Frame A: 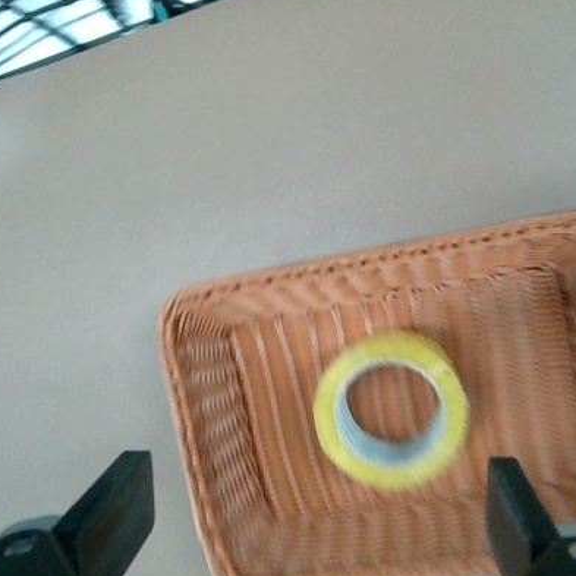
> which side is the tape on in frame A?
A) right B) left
A)
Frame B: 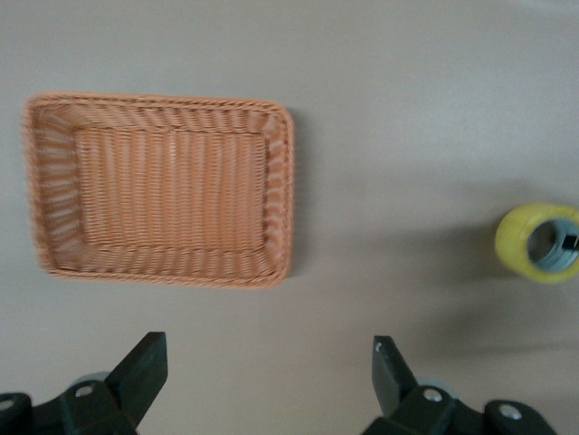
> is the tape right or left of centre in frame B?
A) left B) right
B)
